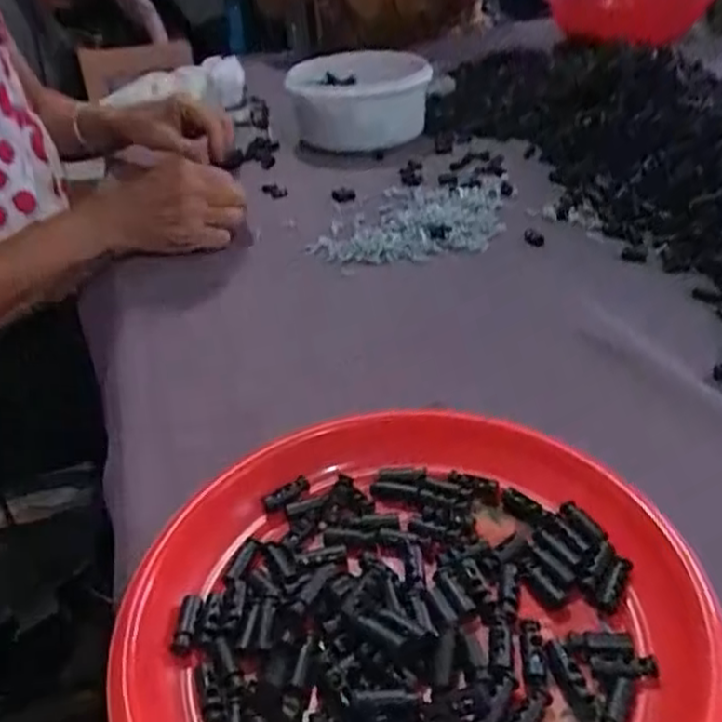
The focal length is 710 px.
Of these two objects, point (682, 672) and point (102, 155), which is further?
point (102, 155)

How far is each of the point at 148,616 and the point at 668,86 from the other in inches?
25.55

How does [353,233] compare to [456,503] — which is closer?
[456,503]

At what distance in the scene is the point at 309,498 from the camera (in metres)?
0.35

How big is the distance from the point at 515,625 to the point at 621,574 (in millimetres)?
53

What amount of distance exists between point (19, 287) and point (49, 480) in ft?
0.78

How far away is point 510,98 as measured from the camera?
0.88 meters

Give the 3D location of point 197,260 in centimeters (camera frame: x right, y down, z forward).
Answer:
(-13.9, -8.6, 60.4)

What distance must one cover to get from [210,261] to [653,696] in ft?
1.52

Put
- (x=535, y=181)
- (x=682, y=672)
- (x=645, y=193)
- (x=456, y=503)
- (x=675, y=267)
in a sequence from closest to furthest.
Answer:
(x=682, y=672), (x=456, y=503), (x=675, y=267), (x=645, y=193), (x=535, y=181)

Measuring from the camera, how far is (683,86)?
2.156ft

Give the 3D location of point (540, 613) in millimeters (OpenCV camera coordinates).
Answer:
(75, 105, 296)

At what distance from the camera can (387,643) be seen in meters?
0.27

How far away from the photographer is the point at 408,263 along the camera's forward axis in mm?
586

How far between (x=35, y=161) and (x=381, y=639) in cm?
59.3

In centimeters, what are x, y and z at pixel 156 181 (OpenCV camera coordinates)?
(-21.2, -18.6, 73.9)

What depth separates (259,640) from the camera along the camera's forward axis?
0.940 ft

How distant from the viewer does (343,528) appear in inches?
13.31

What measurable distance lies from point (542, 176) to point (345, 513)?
1.505ft

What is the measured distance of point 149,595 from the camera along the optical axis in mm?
296

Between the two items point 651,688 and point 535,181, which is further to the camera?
point 535,181

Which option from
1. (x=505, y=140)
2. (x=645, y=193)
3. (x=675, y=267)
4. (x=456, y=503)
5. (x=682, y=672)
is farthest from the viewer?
(x=505, y=140)

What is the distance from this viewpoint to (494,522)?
13.24 inches
